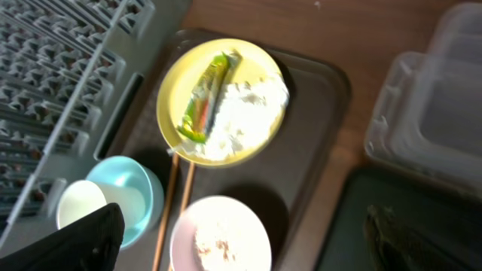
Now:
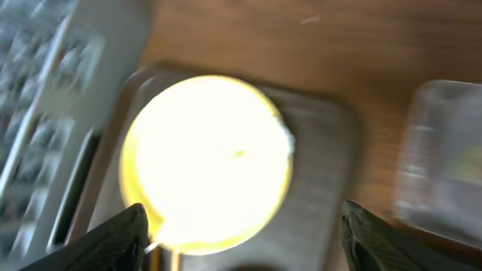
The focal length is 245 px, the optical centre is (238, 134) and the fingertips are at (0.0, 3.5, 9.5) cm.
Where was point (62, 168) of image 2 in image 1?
[113, 96]
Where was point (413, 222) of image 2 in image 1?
[375, 158]
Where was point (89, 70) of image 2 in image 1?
[143, 25]
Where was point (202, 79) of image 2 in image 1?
[226, 39]
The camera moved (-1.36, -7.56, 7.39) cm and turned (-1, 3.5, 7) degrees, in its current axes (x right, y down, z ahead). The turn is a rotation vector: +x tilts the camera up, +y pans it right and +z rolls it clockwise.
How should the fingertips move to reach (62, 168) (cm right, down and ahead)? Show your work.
Same point in image 1: (113, 96)
Lens distortion: small
Corrected for the turn = (113, 96) rotated by (1, -3.5, -7) degrees = (89, 107)
Shift in y = 107 − 168 = -61 px
Pixels from centre = 107 − 134 = -27 px
Depth = (focal length × move down − pixels from centre × move ahead) ÷ shift = (245 × (-7.56) − (-27) × 7.39) ÷ (-61) = (-1852.2 − (-199.53)) ÷ (-61) = -1652.67 ÷ (-61) = 27.1 cm
Right of the camera ≈ -19.7 cm
Down from the camera ≈ 3.9 cm
Offset = (right, down, depth) − fingertips = (-19.7, 3.9, 27.1) − (0.0, 3.5, 9.5) = (-19.7, 0.4, 17.6) cm
Would closing now pinch that exact spot? no
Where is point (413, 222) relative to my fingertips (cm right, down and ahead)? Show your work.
Same point in image 1: (375, 158)
Lens distortion: small
Corrected for the turn = (375, 158) rotated by (1, -3.5, -7) degrees = (357, 138)
Shift in y = 138 − 222 = -84 px
Pixels from centre = 138 − 134 = 4 px
Depth = (focal length × move down − pixels from centre × move ahead) ÷ shift = (245 × (-7.56) − 4 × 7.39) ÷ (-84) = (-1852.2 − 29.56) ÷ (-84) = -1881.76 ÷ (-84) = 22.4 cm
Right of the camera ≈ 16.2 cm
Down from the camera ≈ 8.2 cm
Offset = (right, down, depth) − fingertips = (16.2, 8.2, 22.4) − (0.0, 3.5, 9.5) = (16.2, 4.7, 12.9) cm
Would closing now pinch that exact spot? no
